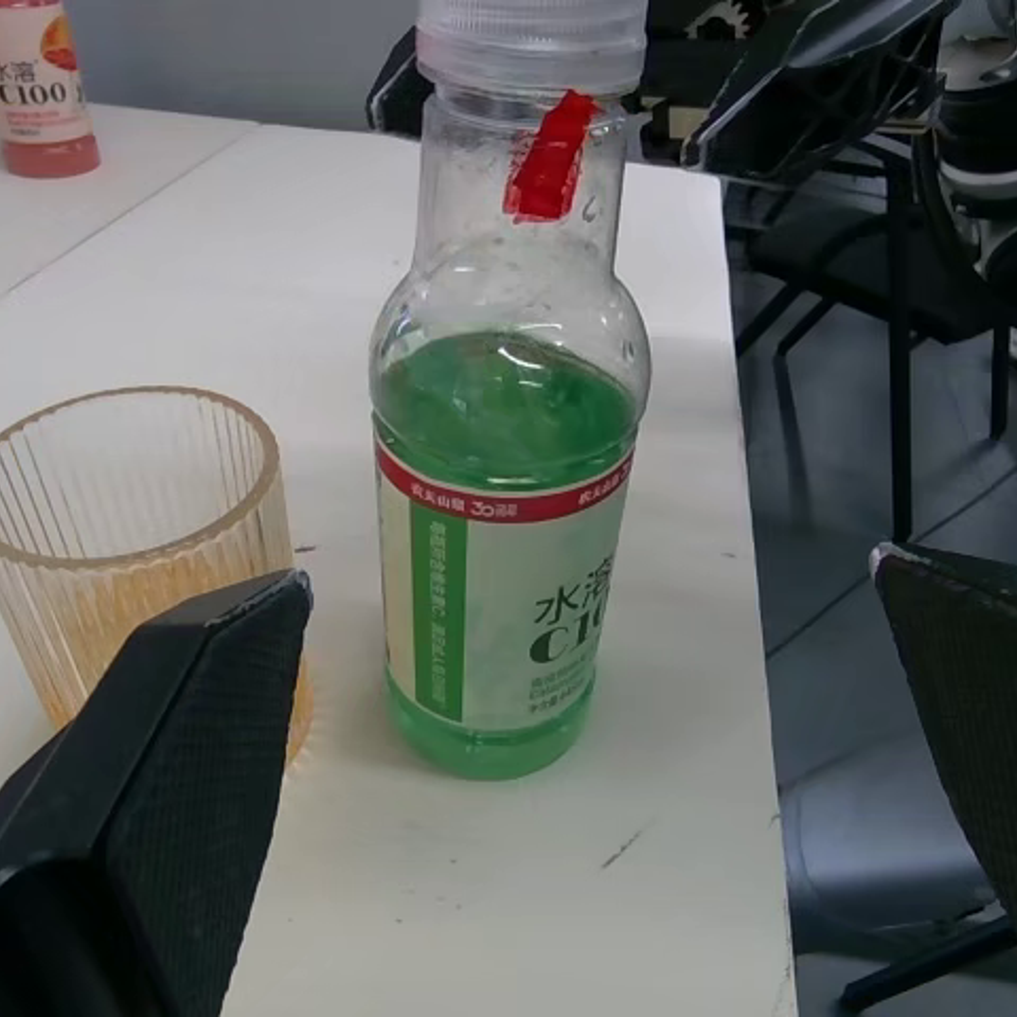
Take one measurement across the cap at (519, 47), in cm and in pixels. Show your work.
Physical size ≈ 4.0 cm
Edges: (418, 47), (645, 47)
Apparent size = 645 − 418 = 227 px
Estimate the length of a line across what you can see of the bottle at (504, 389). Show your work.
Physical size ≈ 6.0 cm
Edges: (371, 389), (647, 389)
Apparent size = 647 − 371 = 276 px
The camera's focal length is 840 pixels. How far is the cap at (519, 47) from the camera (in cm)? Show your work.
Depth = focal length × physical size / apparent size = 840 × 4.0 / 227 = 14.8 cm
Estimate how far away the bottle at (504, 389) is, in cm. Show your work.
Depth = focal length × physical size / apparent size = 840 × 6.0 / 276 = 18.3 cm
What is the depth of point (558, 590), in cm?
19.5
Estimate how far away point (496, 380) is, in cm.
16.7
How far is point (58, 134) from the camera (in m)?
0.56
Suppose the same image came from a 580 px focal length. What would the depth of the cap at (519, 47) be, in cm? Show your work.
Depth = focal length × physical size / apparent size = 580 × 4.0 / 227 = 10.2 cm
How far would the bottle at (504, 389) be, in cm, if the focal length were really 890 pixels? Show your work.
Depth = focal length × physical size / apparent size = 890 × 6.0 / 276 = 19.3 cm
